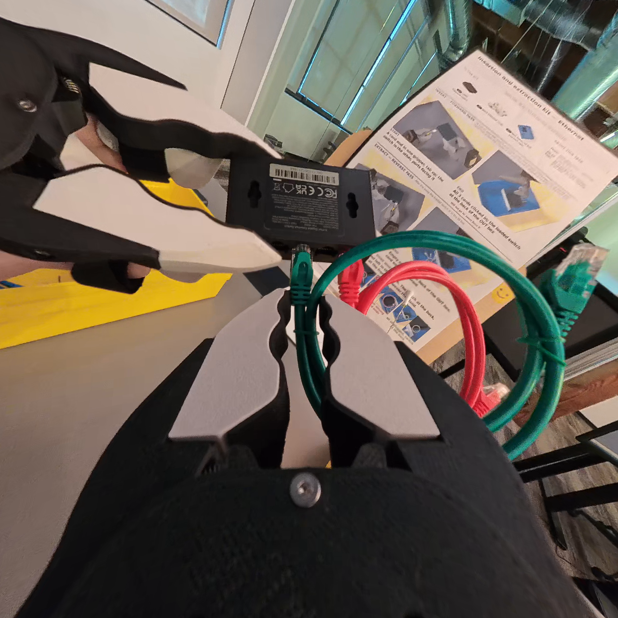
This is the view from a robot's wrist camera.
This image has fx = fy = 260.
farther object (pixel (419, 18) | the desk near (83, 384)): pixel (419, 18)
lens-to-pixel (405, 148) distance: 0.386 metres
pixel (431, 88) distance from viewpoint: 0.394 metres
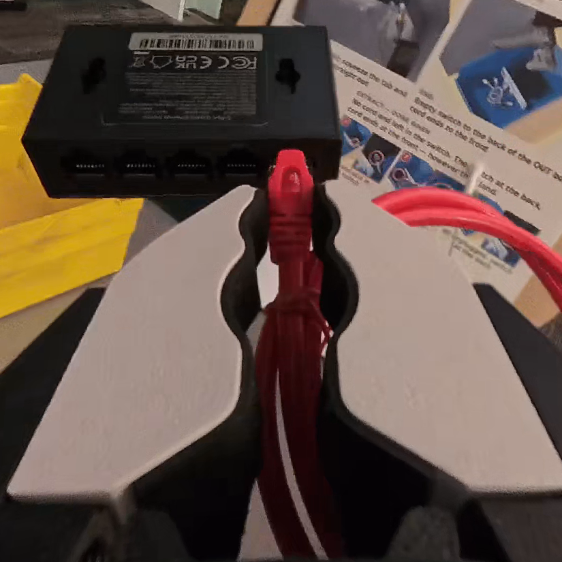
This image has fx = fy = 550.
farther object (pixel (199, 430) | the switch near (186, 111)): the switch near (186, 111)
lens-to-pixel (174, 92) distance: 0.149 metres
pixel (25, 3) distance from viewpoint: 2.767 metres
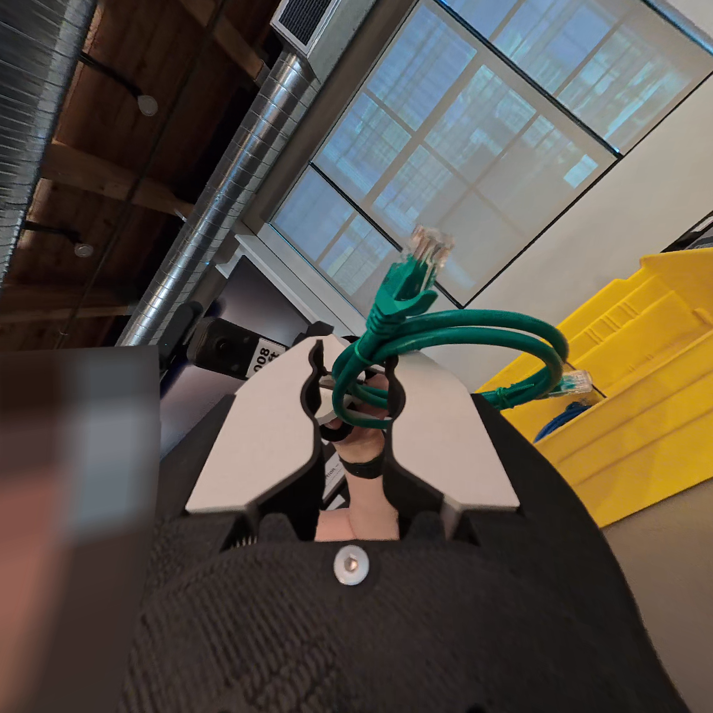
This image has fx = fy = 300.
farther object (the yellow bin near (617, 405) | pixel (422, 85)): pixel (422, 85)
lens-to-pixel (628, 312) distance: 0.371 metres
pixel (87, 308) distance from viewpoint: 2.683 metres
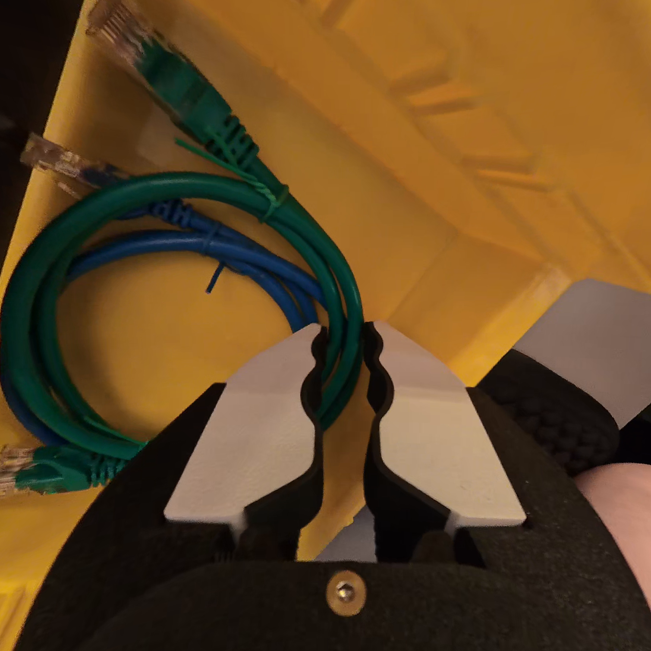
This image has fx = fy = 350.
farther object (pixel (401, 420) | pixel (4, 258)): pixel (4, 258)
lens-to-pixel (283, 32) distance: 0.084 metres
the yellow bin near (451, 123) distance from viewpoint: 0.070 metres
